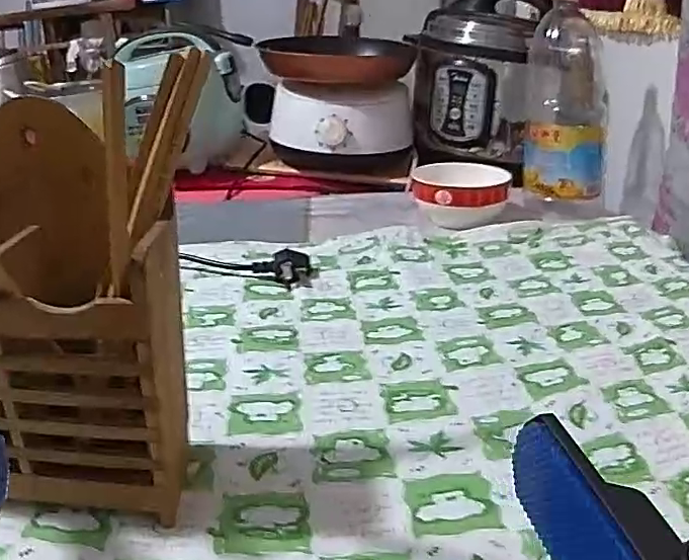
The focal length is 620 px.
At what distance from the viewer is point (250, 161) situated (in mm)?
957

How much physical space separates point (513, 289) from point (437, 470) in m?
0.259

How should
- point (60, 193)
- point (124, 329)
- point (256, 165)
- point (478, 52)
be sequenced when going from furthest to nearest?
1. point (256, 165)
2. point (478, 52)
3. point (60, 193)
4. point (124, 329)

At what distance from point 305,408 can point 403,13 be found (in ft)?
6.908

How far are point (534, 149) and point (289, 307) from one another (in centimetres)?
41.5

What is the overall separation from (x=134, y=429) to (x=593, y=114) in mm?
683

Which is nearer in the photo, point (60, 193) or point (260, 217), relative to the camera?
point (60, 193)

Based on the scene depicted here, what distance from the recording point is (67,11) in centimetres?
186.5

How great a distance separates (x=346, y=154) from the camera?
35.06 inches

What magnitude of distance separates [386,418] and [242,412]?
3.41 inches

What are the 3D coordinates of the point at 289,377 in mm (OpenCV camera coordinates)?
(-35, 64, 404)

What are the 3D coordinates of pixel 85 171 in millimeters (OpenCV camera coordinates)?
(-122, -51, 275)

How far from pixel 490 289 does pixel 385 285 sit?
0.092m

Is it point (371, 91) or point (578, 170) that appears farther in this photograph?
point (371, 91)

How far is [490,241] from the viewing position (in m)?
0.643

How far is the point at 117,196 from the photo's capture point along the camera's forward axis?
20.9cm

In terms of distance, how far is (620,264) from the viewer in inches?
22.72

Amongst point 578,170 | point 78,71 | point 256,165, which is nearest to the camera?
point 578,170

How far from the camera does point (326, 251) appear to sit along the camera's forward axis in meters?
0.627

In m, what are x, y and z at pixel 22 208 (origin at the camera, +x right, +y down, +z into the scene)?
(-0.158, -0.035, 0.277)

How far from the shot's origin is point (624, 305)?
500 millimetres

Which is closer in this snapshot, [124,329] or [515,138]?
[124,329]

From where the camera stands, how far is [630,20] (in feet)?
2.531
